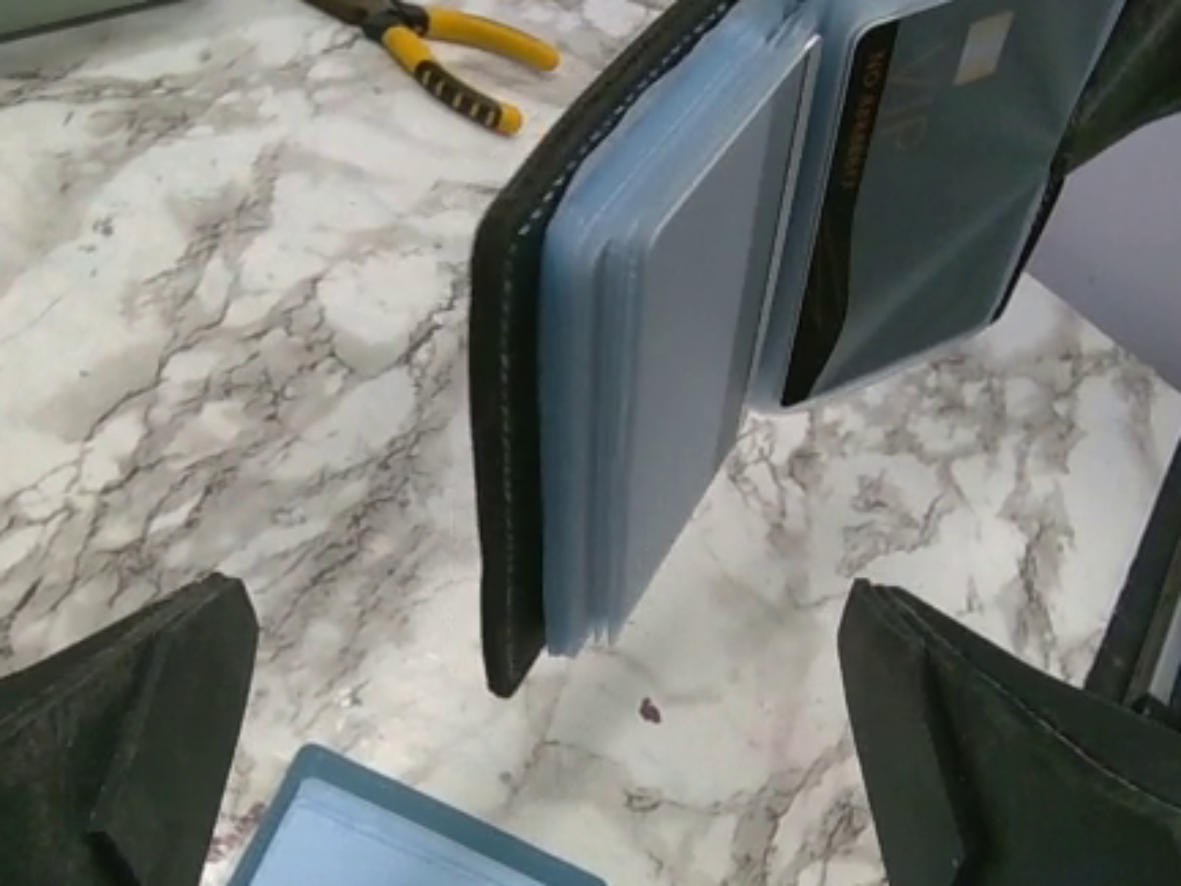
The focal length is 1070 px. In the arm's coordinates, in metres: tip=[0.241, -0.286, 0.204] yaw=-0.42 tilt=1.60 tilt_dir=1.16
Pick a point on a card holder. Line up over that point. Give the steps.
Card holder: pixel (786, 203)
Going straight down, the gripper lands at: (517, 654)
Gap right in the image ≈ 0.025 m
Gap up in the image ≈ 0.058 m
Image right, in the arm's axes = (cos(yaw), sin(yaw)) = (cos(-0.42), sin(-0.42)) = (0.913, -0.408)
Image up, in the arm's axes = (-sin(yaw), cos(yaw)) = (0.408, 0.913)
Move = gap right · image right + gap up · image up = 0.025 · (0.913, -0.408) + 0.058 · (0.408, 0.913) = (0.046, 0.043) m
New position = tip + move = (0.241, -0.286) + (0.046, 0.043) = (0.287, -0.243) m
Distance to move = √(0.046² + 0.043²) = 0.063 m
Already lined up (within 0.02 m)? 0.063 ≥ 0.02, so no
